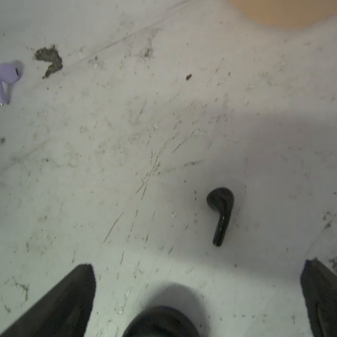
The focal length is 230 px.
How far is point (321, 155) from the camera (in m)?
0.141
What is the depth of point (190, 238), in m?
0.146
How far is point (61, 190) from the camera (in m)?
0.170
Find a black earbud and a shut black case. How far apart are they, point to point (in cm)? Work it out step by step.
Black earbud: pixel (223, 212), depth ≈ 13.5 cm
Shut black case: pixel (160, 330), depth ≈ 12.2 cm
Gap across the image ≈ 6.5 cm
Depth gap = 13.5 - 12.2 = 1.3 cm
Total distance = √(gap across the image² + depth gap²) = √(6.5² + 1.3²) = 6.6 cm
